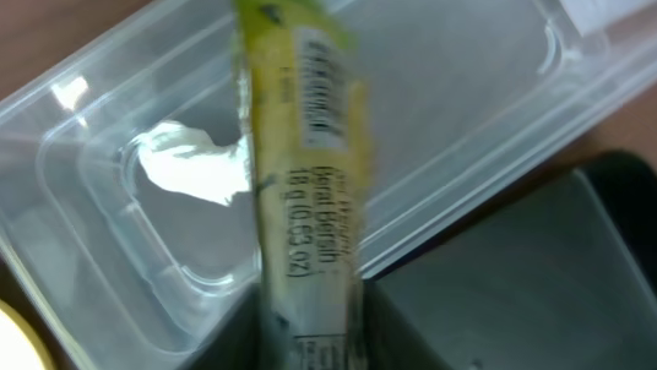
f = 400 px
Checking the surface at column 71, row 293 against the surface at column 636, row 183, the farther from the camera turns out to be the surface at column 636, row 183.
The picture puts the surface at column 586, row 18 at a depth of 27 cm.
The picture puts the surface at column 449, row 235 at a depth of 26 cm.
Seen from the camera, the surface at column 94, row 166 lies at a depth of 24 cm.
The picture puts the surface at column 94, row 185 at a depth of 24 cm.
